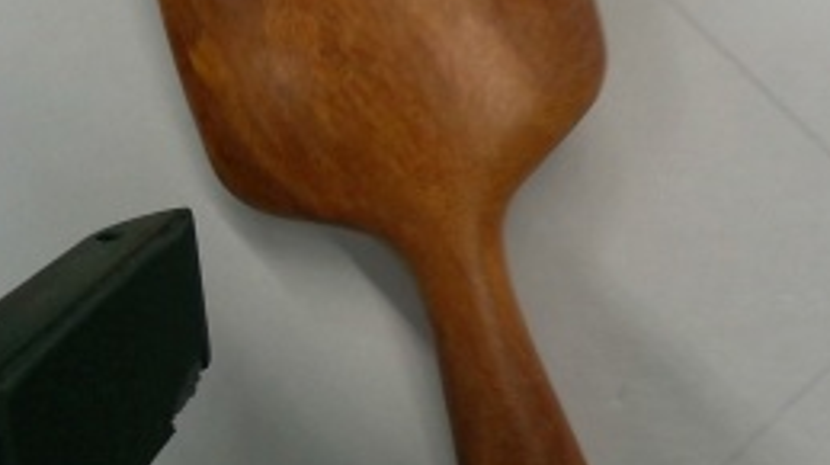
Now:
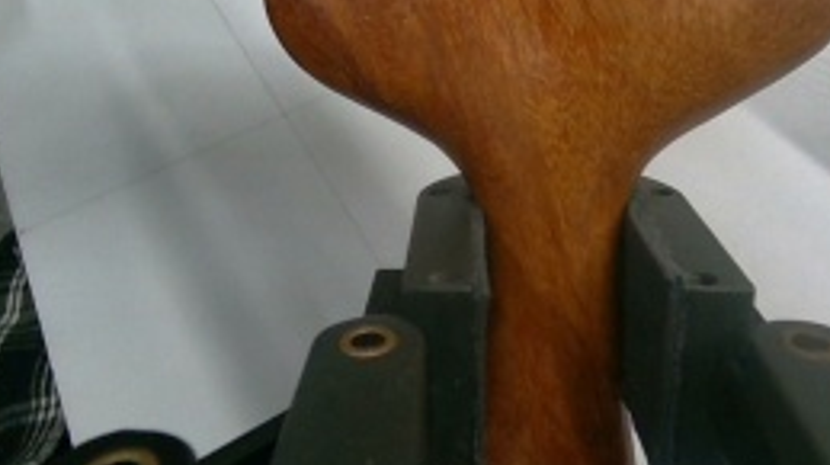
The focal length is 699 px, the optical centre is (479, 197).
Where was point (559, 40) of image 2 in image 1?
moved
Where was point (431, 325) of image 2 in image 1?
on the gripper
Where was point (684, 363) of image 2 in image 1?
on the gripper
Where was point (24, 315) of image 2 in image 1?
out of view
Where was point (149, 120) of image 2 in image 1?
out of view
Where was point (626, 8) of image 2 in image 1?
moved
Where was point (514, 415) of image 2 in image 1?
on the gripper
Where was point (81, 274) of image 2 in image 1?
out of view
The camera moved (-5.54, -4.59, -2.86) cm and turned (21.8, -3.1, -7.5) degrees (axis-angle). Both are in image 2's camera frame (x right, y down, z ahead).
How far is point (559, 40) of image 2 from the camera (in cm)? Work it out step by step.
In image 1: it moved, so can't triangulate
Depth by eye ≈ 8.4 cm
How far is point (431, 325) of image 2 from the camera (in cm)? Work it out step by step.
In image 1: it moves with the camera, so can't triangulate
Depth by eye ≈ 7.3 cm
